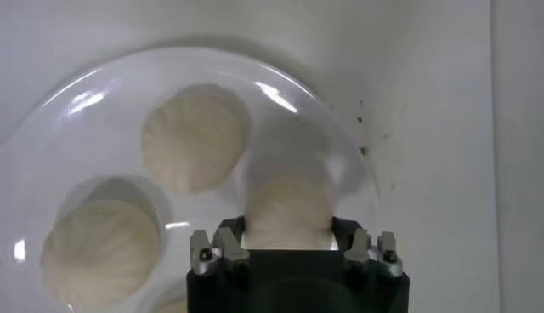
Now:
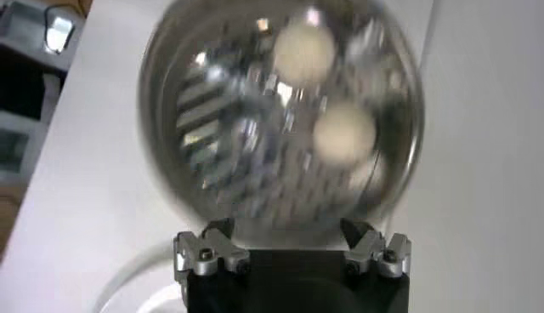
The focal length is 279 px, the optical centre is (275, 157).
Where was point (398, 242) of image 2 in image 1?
on the gripper
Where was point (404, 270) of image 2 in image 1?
on the gripper
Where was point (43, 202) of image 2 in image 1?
out of view
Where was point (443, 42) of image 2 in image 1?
out of view
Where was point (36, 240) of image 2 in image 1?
out of view
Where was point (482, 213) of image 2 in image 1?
out of view
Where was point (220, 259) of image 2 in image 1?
on the gripper
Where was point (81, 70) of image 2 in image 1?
out of view
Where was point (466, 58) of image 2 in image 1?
out of view
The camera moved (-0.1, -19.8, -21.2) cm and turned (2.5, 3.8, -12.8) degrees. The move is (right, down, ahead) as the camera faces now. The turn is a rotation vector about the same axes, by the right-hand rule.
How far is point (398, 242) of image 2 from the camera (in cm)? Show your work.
In image 1: it moves with the camera, so can't triangulate
Estimated depth ≈ 16.4 cm
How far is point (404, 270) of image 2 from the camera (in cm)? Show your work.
In image 1: it moves with the camera, so can't triangulate
Estimated depth ≈ 15.0 cm
